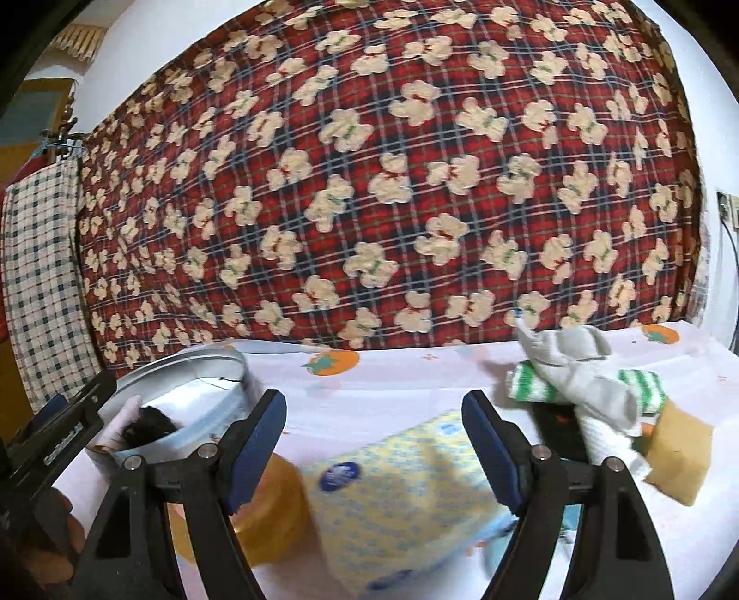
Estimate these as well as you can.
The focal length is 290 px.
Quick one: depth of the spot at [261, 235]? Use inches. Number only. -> 16.9
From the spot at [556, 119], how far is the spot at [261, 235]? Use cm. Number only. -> 50.4
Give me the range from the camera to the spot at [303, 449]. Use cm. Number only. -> 26.2
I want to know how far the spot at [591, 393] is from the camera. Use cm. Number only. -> 18.1
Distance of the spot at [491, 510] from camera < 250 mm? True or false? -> True.
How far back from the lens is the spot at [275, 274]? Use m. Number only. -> 0.446
